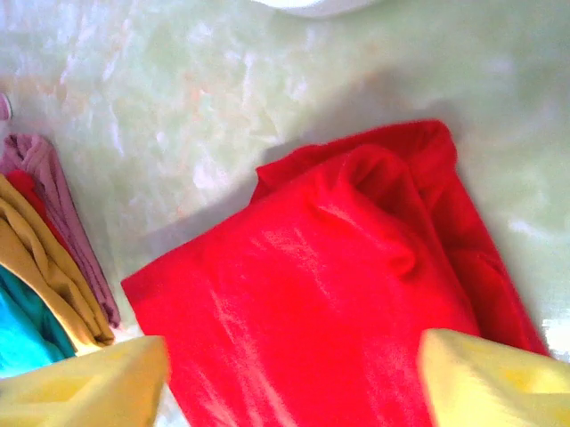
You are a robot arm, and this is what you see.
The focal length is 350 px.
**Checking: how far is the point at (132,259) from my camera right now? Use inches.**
12.6

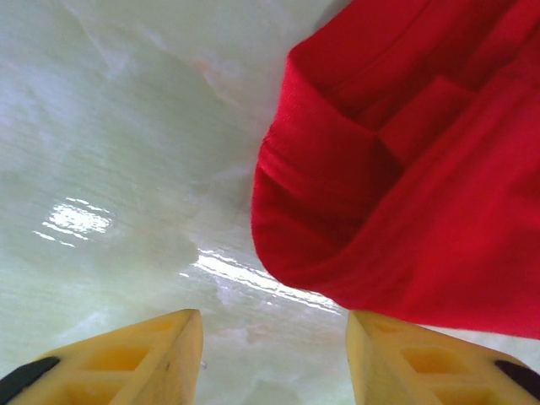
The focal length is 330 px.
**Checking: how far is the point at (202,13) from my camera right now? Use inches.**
3.5

